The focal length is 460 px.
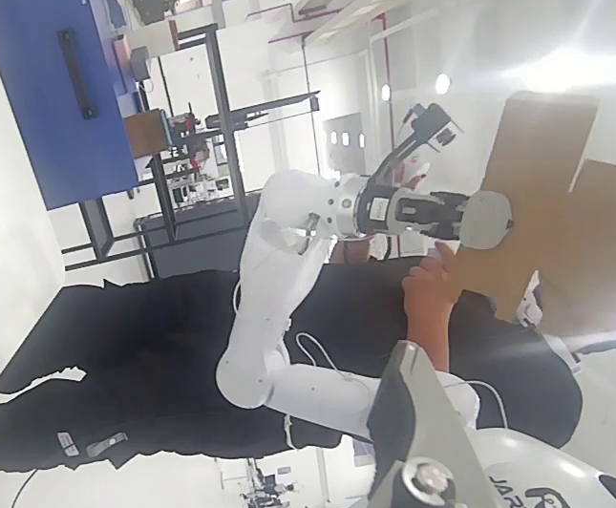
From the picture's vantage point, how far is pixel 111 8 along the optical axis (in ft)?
3.720

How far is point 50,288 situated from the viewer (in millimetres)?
628

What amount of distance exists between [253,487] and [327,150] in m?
5.035

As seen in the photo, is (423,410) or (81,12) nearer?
(423,410)

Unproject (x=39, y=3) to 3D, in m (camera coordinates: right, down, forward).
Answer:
(-0.415, -0.407, 0.695)

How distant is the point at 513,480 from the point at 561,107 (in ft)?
1.164

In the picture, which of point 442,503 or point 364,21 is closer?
point 442,503

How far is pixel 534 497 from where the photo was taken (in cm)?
43.4

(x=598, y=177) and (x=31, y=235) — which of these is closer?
(x=598, y=177)

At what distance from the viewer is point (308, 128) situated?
7.010 m

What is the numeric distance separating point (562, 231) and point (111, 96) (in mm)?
674

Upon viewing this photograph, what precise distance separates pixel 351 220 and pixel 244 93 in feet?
23.231

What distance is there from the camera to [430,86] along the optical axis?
7.106 meters

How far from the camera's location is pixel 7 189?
1.851ft

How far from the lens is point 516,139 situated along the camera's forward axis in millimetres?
546

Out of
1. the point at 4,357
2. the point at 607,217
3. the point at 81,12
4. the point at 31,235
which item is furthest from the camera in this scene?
the point at 81,12

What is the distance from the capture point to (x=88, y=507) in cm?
213.9

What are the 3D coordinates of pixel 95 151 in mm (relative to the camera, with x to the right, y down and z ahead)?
(-363, -187, 774)

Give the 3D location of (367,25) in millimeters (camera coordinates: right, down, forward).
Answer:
(823, -3400, 7862)

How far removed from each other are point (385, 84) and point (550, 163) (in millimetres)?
7537

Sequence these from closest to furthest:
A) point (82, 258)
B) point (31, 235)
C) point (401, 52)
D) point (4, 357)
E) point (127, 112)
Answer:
point (4, 357) < point (31, 235) < point (127, 112) < point (82, 258) < point (401, 52)

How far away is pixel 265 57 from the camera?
7346 millimetres

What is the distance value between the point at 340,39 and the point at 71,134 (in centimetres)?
768.3
